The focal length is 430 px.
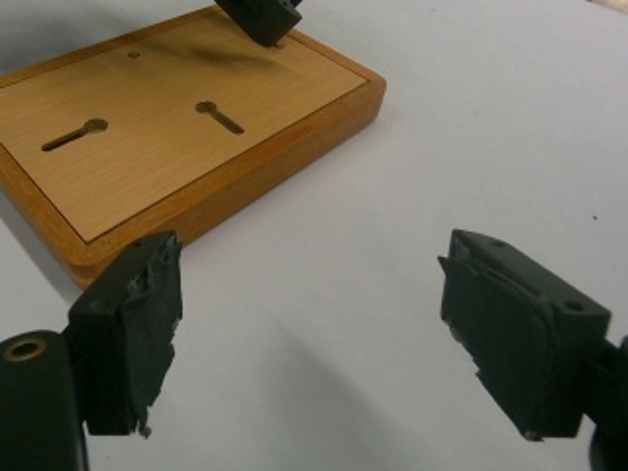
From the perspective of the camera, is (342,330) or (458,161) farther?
(458,161)

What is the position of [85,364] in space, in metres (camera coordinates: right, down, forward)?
(-0.037, 0.021, 0.065)

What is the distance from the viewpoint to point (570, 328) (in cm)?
7.0

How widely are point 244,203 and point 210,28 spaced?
114mm

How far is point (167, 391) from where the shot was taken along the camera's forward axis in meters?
0.130

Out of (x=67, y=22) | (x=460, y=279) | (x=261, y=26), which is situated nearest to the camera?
(x=460, y=279)

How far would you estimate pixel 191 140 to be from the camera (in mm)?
171

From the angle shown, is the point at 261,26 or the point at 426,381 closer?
the point at 426,381

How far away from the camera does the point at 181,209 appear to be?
149 mm

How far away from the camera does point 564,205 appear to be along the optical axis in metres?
0.213

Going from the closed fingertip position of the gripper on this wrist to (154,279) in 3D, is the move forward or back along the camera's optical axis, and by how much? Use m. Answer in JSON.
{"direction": "back", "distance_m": 0.033}

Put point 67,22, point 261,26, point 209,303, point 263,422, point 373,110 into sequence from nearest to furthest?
1. point 263,422
2. point 209,303
3. point 261,26
4. point 373,110
5. point 67,22

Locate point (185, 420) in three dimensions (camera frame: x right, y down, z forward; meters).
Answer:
(-0.039, 0.056, 0.125)

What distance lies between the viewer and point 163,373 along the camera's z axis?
8.1 cm

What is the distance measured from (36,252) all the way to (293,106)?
0.405 ft

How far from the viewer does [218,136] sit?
17.4 cm

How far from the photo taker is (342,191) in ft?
0.644

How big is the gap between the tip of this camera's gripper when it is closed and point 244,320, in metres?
0.049

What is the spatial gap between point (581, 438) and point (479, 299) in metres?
0.079

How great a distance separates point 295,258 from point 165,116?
0.082 m

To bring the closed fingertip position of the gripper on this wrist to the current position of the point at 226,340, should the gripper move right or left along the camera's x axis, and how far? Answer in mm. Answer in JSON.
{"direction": "left", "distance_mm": 29}

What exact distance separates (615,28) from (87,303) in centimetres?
43.4

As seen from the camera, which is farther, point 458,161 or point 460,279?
point 458,161

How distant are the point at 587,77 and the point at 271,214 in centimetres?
24.7

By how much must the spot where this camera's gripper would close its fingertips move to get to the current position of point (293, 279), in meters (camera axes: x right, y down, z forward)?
(-0.007, 0.008, 0.051)

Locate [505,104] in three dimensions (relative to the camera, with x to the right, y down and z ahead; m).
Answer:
(0.112, -0.077, 0.261)

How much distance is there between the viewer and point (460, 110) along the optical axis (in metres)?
0.251
